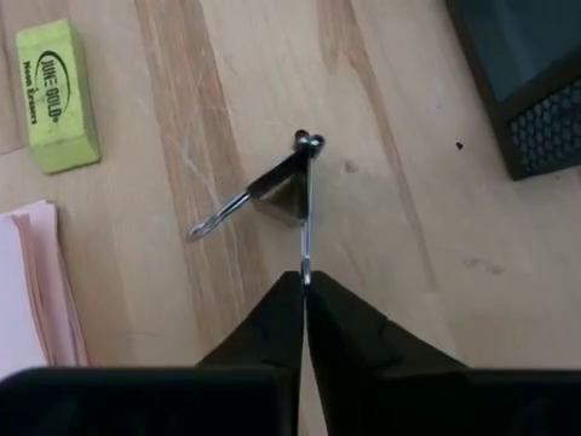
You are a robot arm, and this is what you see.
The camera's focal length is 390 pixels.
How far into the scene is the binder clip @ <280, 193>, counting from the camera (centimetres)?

11.7 cm

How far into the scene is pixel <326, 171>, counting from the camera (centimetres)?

12.2 cm

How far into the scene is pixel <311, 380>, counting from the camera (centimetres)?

11.6 cm

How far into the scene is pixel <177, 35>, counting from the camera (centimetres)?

12.9 cm

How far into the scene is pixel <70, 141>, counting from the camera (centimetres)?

12.4 cm

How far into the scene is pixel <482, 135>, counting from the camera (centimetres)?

12.1 cm

